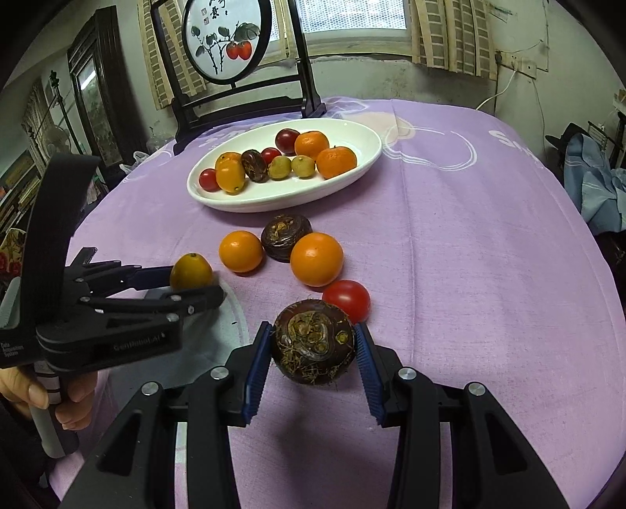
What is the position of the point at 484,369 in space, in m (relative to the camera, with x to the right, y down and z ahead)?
(0.105, 0.064, 0.112)

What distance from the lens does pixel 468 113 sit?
369mm

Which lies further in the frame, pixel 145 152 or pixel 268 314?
pixel 145 152

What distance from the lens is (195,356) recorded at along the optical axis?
153 millimetres

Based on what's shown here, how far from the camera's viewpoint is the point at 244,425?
2.40 inches

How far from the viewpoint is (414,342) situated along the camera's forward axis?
5.38 inches

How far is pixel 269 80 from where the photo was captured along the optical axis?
375 mm

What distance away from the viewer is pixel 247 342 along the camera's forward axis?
0.513ft

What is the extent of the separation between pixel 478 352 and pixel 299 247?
0.140 metres

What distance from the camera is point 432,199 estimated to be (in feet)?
0.704

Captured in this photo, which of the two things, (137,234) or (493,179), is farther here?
(137,234)

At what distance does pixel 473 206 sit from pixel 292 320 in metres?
0.211

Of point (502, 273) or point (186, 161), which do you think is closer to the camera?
point (502, 273)

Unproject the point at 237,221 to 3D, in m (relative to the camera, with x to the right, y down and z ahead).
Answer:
(-0.081, -0.047, 0.242)

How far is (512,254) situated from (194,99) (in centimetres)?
146.3

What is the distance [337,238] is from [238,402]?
0.162 m

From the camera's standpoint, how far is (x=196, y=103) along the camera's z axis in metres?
0.435
